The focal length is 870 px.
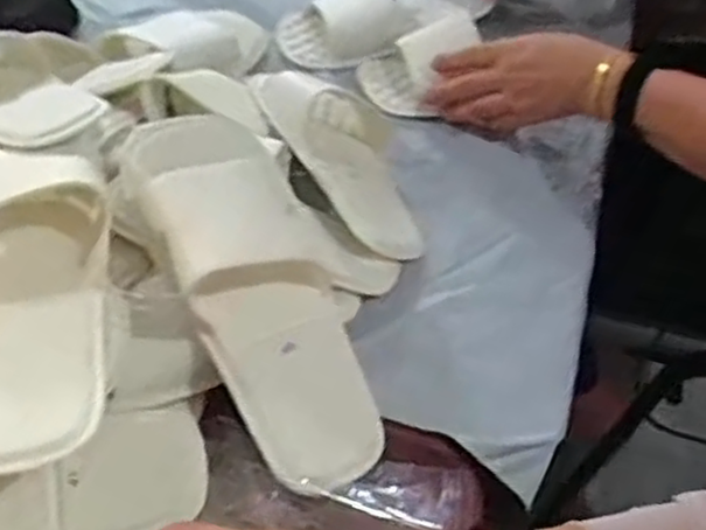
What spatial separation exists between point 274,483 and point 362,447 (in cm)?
6.3

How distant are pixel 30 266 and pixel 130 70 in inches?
9.39

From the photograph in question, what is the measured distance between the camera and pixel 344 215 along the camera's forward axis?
0.697 meters

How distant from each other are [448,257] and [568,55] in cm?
19.9

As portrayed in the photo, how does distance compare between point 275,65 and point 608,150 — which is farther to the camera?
point 275,65

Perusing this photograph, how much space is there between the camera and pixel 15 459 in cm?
47.7

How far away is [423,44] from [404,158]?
0.139 meters

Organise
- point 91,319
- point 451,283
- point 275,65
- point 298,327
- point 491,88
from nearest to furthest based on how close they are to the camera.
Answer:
point 91,319 < point 298,327 < point 451,283 < point 491,88 < point 275,65

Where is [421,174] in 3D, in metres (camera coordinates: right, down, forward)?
(0.059, -0.077, 0.740)

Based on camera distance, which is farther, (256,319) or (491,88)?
(491,88)

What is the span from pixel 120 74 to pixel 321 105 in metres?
0.173

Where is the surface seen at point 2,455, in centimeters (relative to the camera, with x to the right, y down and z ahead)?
(-18.9, 10.3, 47.6)

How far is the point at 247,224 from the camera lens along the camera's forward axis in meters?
0.602

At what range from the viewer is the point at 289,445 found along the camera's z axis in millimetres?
567

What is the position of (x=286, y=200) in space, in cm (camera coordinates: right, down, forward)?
(-4.7, -4.6, 62.1)

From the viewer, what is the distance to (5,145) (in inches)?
23.19

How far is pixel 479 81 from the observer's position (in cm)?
75.9

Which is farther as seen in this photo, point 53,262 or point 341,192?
point 341,192

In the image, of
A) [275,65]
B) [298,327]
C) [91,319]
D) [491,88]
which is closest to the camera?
[91,319]

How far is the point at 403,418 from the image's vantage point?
600 millimetres

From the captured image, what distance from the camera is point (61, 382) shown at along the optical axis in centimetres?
50.8

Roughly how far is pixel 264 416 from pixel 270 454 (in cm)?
2.5

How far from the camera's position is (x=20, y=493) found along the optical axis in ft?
1.739
